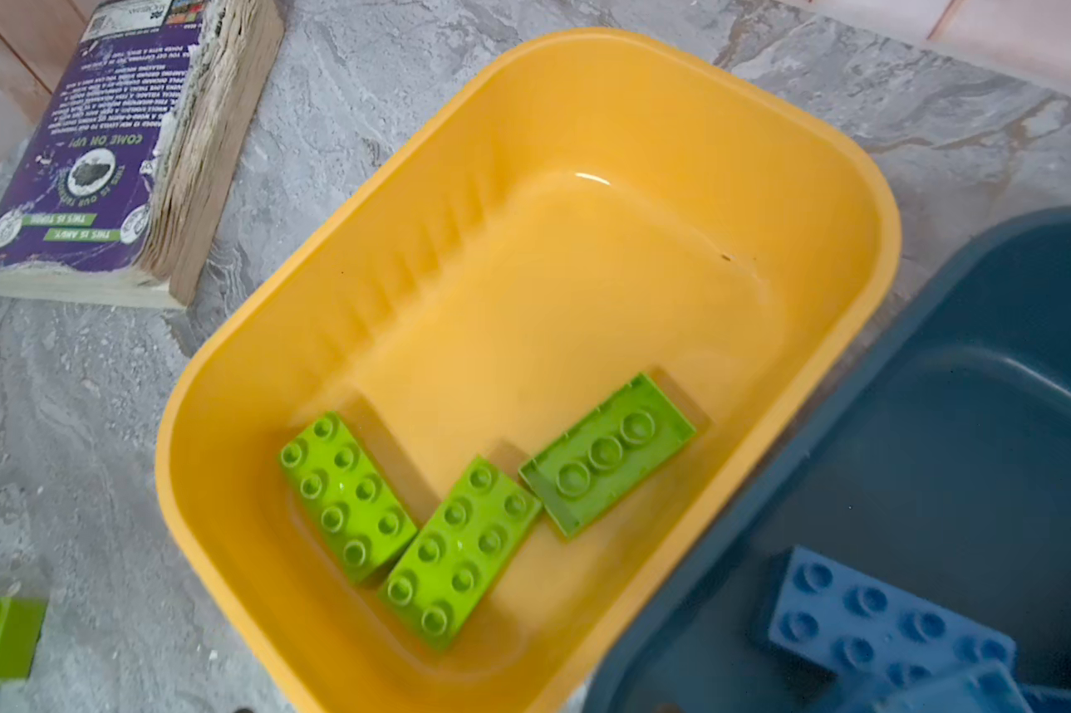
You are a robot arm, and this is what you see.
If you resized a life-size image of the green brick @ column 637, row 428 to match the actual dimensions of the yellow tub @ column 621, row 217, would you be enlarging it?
Yes.
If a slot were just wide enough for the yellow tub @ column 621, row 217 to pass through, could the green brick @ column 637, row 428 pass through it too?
Yes.
